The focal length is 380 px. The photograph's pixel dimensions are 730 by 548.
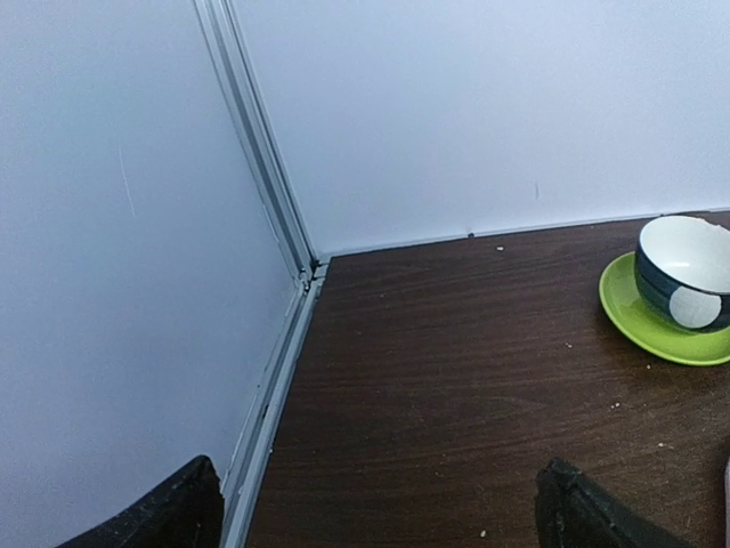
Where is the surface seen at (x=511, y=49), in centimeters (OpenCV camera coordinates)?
(14.4, -24.9, 33.7)

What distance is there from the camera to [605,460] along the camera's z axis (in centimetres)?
19.6

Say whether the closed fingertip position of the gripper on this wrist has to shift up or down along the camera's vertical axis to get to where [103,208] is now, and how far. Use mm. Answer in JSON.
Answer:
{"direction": "up", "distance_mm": 102}

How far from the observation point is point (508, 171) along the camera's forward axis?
420 millimetres

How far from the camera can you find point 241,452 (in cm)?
27.1

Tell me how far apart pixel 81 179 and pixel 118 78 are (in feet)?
0.299

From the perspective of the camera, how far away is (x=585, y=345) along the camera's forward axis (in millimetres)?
275

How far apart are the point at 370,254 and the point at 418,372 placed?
0.660 feet

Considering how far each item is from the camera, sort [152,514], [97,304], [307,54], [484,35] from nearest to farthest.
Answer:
[152,514] → [97,304] → [484,35] → [307,54]

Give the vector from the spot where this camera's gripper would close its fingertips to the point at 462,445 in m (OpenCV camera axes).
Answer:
(0.057, 0.054, 0.143)

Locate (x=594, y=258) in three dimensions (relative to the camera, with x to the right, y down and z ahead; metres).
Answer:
(0.232, -0.028, 0.360)

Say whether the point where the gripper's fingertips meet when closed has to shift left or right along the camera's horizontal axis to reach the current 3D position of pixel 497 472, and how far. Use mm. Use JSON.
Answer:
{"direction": "right", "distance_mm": 76}

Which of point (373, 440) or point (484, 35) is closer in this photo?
point (373, 440)

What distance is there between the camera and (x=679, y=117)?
33.7 centimetres

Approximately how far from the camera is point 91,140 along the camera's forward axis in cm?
19.0

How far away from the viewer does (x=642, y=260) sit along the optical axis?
24.4 centimetres

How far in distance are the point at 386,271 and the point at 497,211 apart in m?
0.161

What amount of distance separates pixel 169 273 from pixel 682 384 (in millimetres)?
395

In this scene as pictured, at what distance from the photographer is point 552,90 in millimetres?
355

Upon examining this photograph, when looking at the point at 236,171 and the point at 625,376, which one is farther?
the point at 236,171

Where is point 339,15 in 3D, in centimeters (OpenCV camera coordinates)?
(-3.8, -28.4, 33.6)

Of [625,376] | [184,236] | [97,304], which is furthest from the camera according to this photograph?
[184,236]

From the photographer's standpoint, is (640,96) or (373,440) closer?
(373,440)

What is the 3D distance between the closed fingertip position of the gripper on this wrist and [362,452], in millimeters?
168

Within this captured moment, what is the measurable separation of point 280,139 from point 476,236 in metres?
0.270

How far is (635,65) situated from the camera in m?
0.317

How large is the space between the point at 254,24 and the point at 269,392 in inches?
15.26
